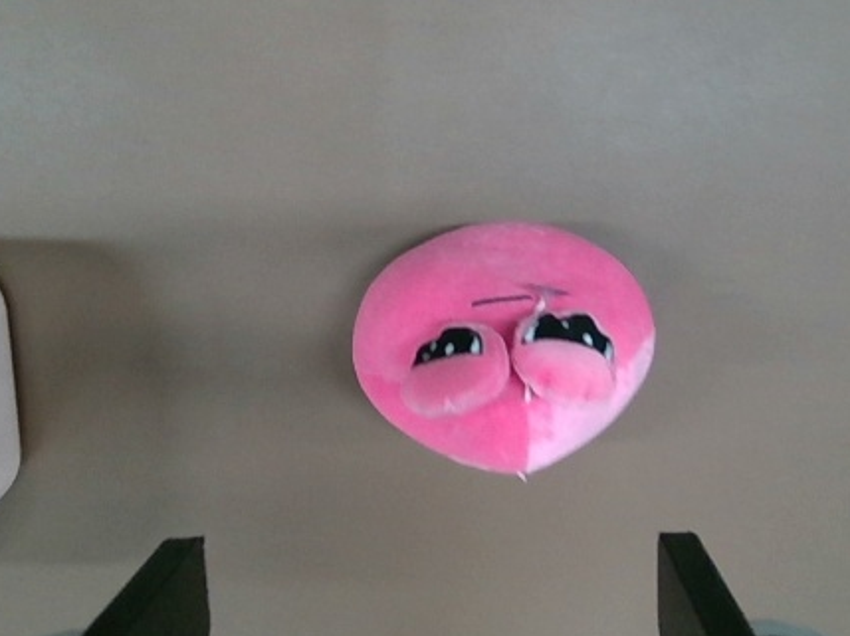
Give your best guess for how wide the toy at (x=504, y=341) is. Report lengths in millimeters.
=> It measures about 172 millimeters.
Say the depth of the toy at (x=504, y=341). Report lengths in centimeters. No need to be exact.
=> Around 40 centimeters.
